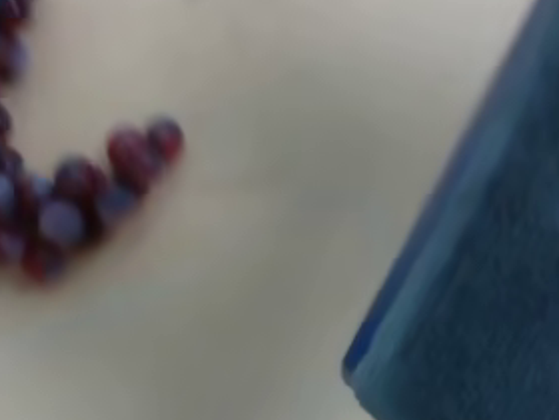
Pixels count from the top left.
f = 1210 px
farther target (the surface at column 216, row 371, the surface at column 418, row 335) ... The surface at column 216, row 371.
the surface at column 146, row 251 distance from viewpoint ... 53.7 cm.
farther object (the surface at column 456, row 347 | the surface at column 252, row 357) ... The surface at column 252, row 357.
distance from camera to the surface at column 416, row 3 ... 56.4 cm.
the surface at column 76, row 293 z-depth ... 53.3 cm.
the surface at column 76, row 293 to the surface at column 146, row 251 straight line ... 3.6 cm.
